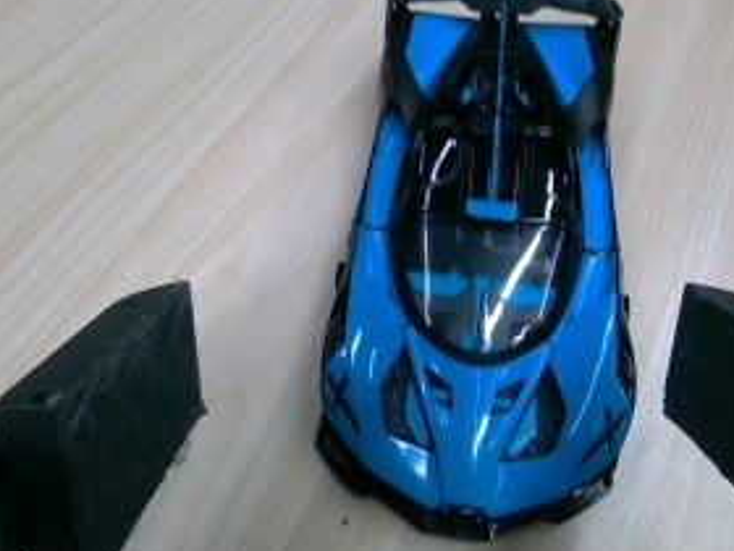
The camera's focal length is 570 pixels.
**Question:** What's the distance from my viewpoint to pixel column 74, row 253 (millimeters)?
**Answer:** approx. 168 millimeters

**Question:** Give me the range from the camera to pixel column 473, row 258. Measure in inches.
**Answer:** approx. 5.2 inches

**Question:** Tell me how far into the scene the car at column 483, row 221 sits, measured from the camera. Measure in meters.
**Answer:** approx. 0.136 meters

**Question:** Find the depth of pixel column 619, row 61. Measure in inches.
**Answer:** approx. 7.7 inches

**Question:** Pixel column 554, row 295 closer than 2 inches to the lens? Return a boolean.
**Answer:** false

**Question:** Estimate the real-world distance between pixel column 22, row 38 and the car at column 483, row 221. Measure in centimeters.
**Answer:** approx. 19.3 centimeters

